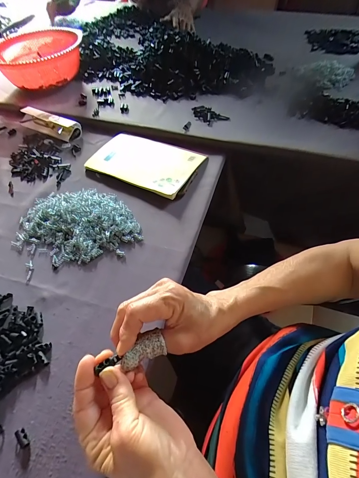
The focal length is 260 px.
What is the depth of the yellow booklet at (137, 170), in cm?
50.9
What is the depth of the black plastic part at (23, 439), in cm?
27.3
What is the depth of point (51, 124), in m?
0.572
